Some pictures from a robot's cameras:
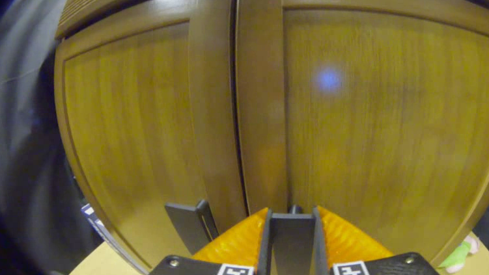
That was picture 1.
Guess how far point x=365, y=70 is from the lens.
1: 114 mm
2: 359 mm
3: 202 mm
1
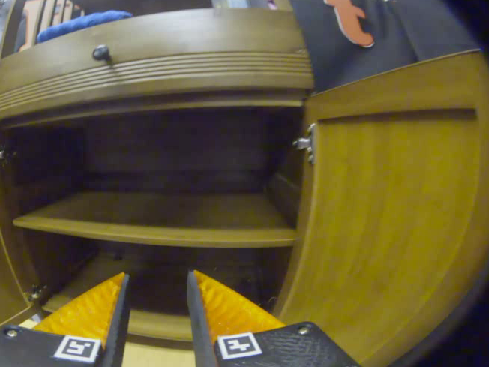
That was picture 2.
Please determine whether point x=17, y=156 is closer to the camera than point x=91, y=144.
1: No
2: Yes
2
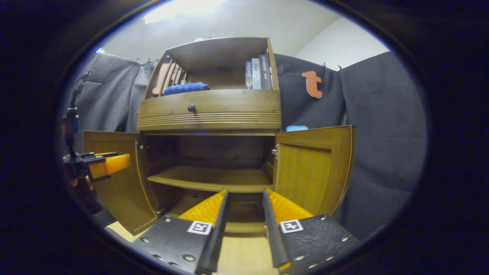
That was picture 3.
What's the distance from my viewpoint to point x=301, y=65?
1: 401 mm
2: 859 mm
2
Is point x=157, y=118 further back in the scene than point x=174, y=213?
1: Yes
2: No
2
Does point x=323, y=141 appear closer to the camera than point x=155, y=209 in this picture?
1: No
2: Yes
2
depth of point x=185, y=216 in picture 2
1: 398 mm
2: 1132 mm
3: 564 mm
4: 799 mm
1
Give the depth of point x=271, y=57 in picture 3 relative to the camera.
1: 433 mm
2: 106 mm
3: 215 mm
1
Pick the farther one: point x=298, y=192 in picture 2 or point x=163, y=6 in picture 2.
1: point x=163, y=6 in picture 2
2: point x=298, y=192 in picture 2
1
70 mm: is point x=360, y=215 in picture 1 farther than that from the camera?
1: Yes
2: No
1
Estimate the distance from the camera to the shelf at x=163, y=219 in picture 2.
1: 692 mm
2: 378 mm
2
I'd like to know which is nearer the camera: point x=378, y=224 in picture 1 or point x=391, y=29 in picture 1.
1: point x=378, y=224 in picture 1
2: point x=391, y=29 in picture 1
2
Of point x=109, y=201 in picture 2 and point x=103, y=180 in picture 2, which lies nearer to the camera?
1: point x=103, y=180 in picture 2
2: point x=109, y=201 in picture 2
2
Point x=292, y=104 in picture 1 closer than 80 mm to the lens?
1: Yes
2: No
2
